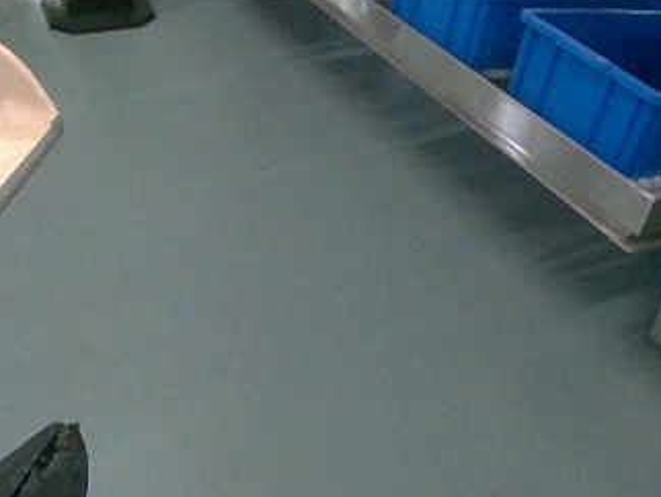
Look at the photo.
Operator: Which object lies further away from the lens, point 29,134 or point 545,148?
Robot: Point 545,148 is more distant.
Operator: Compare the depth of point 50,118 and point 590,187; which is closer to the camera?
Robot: Point 50,118 is in front.
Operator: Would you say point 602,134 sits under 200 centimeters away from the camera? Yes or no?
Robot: yes
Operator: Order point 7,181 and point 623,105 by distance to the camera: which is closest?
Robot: Point 7,181 sits closer.
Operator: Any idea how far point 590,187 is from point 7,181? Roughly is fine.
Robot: Best guess: 127 centimeters.
